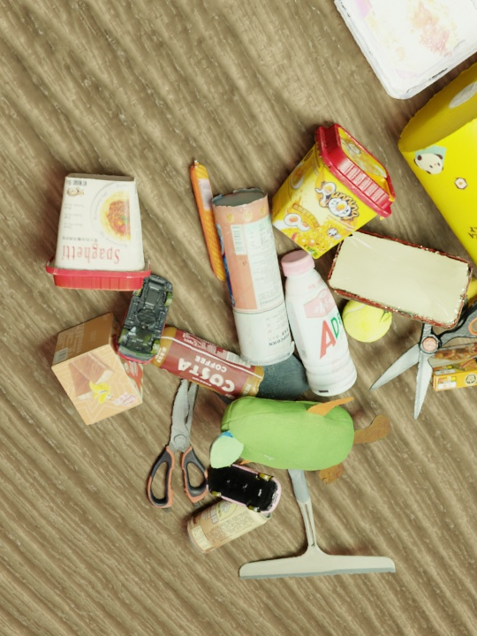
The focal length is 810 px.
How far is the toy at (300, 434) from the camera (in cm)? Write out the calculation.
Opposite edges: (218, 435), (385, 436)
Real span ≈ 22.3 cm
Apparent span = √((385 - 218)² + (436 - 435)²) = 167 px
Depth = focal length × real span / apparent span = 810 × 22.3 / 167 = 108.2 cm
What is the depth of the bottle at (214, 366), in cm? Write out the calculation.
Opposite edges: (159, 344), (259, 389)
Real span ≈ 14.4 cm
Apparent span = √((259 - 159)² + (389 - 344)²) = 110 px
Depth = focal length × real span / apparent span = 810 × 14.4 / 110 = 106.0 cm
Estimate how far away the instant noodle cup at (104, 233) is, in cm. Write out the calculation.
Opposite edges: (97, 174), (97, 289)
Real span ≈ 13.4 cm
Apparent span = 289 - 174 = 115 px
Depth = focal length × real span / apparent span = 810 × 13.4 / 115 = 94.4 cm
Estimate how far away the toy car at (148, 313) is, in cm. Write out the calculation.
Opposite edges: (158, 274), (133, 361)
Real span ≈ 11.1 cm
Apparent span = √((158 - 133)² + (361 - 274)²) = 91 px
Depth = focal length × real span / apparent span = 810 × 11.1 / 91 = 98.8 cm
